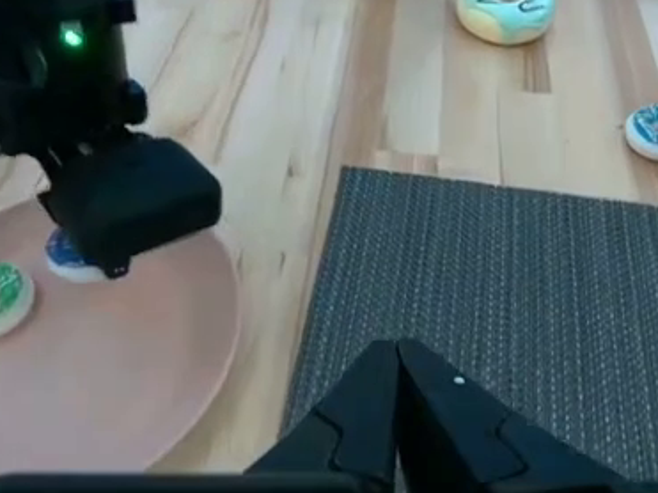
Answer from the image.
Q1. Say the depth of the spot at (80, 213). Report lengths in mm. A rough figure will do. Write numbers in words.
A1. two hundred thirteen millimetres

Q2. Which is nearer in depth, the spot at (23, 382) or the spot at (518, 46)?
A2. the spot at (23, 382)

Q3. What depth does the camera see the spot at (32, 348) at? Report lengths in mm. A rough figure will do. Write numbers in words.
A3. three hundred twenty-two millimetres

Q4. What is the depth value of the spot at (611, 281)? Report lengths in mm. A rough figure will do. Write numbers in words.
A4. three hundred forty-six millimetres

Q5. Find which of the spot at (176, 117) and the spot at (158, 194) lies farther from the camera.
A5. the spot at (176, 117)

